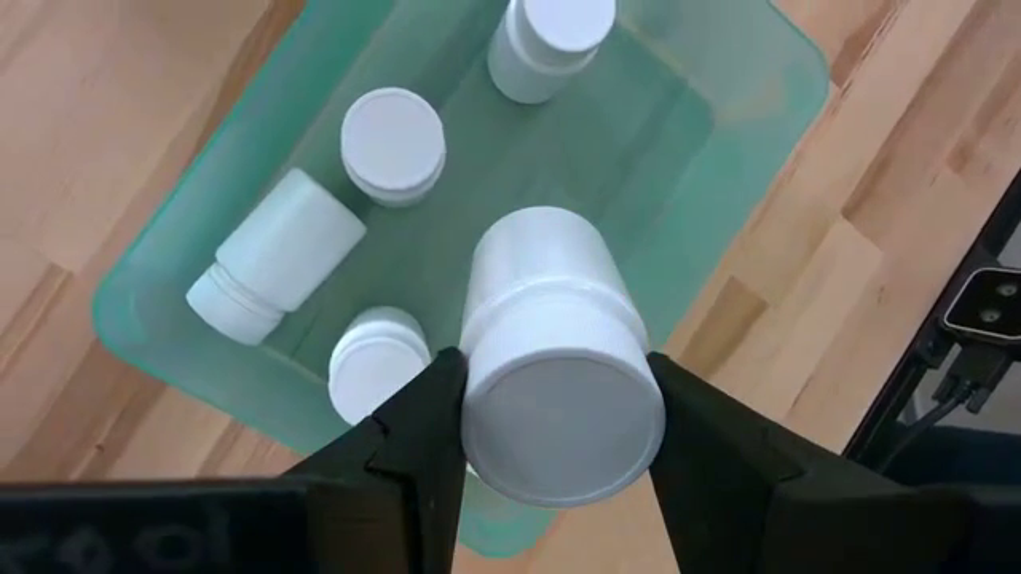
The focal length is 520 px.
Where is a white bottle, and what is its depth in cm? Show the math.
Location: (299, 231)
Edges: (213, 326), (333, 196)
Size in pixels = √((333 - 213)² + (326 - 196)²) = 177 px
Physical size ≈ 7.0 cm
Distance = focal length · physical size / size in pixels = 520 · 7.0 / 177 = 20.6 cm
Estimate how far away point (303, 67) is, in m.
0.240
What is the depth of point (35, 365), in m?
0.226
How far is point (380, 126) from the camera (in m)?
0.182
